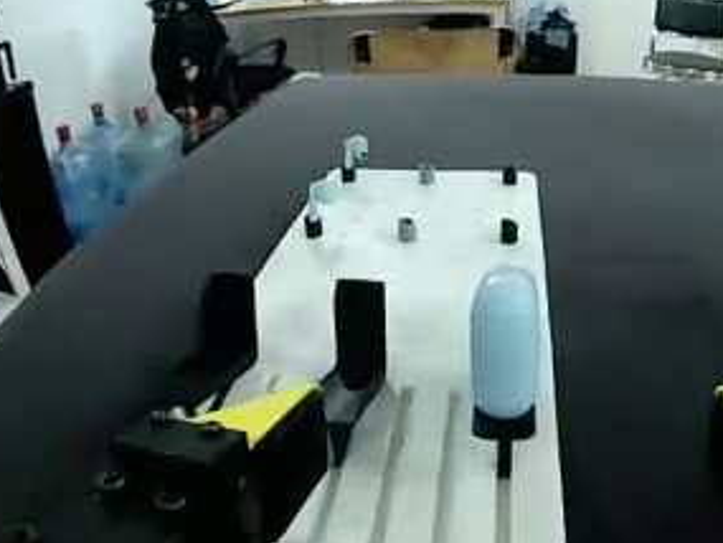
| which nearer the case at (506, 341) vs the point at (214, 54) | The case at (506, 341) |
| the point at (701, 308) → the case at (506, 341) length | 6 inches |
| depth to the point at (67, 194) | 70 inches |
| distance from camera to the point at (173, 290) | 12 inches |
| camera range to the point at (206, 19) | 77 inches |
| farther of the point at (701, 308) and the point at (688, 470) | The point at (701, 308) |
